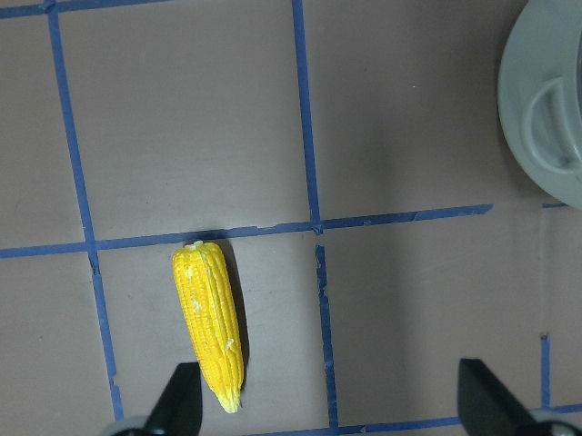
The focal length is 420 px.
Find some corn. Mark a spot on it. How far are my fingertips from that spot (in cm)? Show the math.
Where the fingertips would meet: at (326, 370), depth ≈ 16.0 cm
Corn: at (201, 276), depth ≈ 40.4 cm
Ahead = object depth − fingertip depth = 40.4 − 16.0 = 24.4 cm
Right of the fingertips ≈ -10.0 cm
Down from the fingertips ≈ -0.3 cm
Total distance = √(ahead² + right² + down²) = √(24.4² + (-10.0)² + (-0.3)²) = 26.4 cm
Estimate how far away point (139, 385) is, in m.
0.473
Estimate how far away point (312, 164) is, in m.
0.434
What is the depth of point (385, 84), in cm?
42.1
